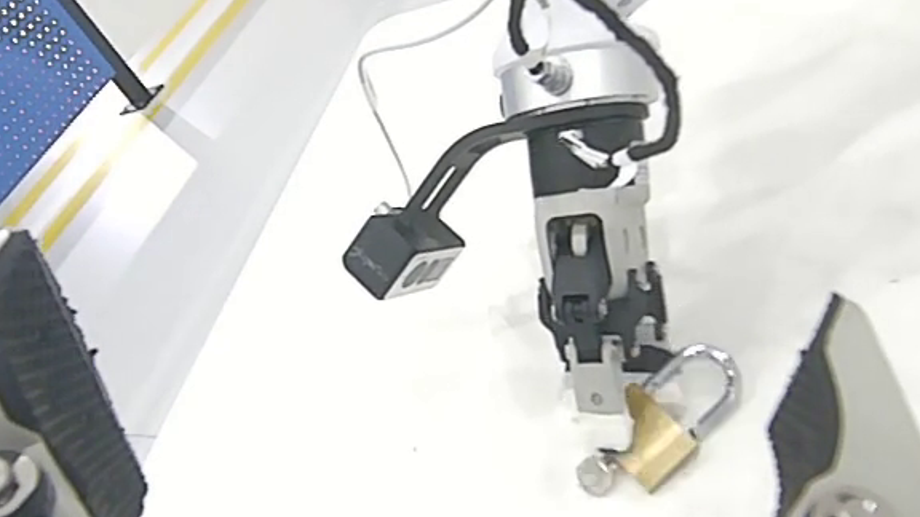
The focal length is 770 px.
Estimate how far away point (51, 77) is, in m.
2.380
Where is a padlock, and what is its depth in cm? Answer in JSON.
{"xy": [665, 445], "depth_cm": 35.3}
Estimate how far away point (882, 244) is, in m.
0.392
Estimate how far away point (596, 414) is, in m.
0.395
